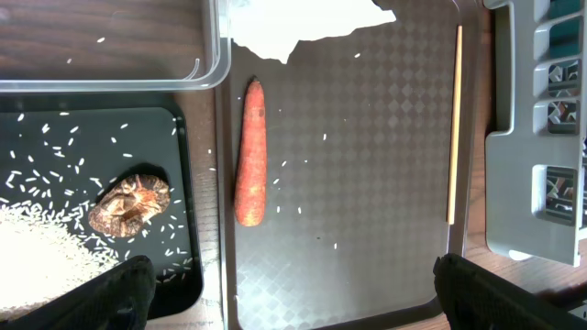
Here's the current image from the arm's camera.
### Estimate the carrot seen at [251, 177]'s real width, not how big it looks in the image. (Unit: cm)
2.4 cm

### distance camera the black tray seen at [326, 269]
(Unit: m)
0.336 m

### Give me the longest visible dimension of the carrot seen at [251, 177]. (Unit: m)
0.141 m

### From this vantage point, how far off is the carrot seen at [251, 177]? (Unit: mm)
276 mm

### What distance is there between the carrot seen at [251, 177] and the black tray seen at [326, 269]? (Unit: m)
0.143 m

